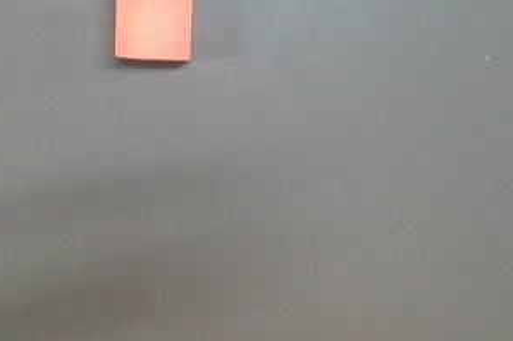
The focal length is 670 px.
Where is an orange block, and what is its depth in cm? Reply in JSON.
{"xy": [154, 23], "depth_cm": 55.0}
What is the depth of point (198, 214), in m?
0.628
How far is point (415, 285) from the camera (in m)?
0.643
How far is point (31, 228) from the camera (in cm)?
62.6
